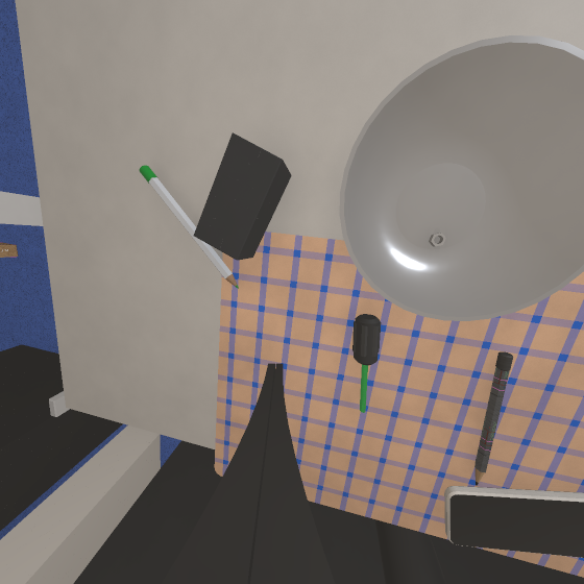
[request] What's the distance to the box near <242, 198> from the camera position? A rough figure will do.
[reply] ~6 in
[request] Give me the range from the camera to the screwdriver near <365, 348>. A rough figure will do.
[reply] ~7 in
[request] camera distance: the point at <169, 362> less than the bowl near <472, 181>?
[reply] no
[request] Which is more close to camera, the pencil near <187, 223> or the point at <476, 549>?
[reply] the pencil near <187, 223>
[request] Is the nut near <441, 239> less than 10 in out from the lens?
[reply] yes
[request] Find the distance between the phone near <515, 519> and the camera. A rough figure will do.
[reply] ~8 in
[request] what is distance between the screwdriver near <365, 348> and the box near <242, 198>
A rough figure will do.
[reply] ~6 in
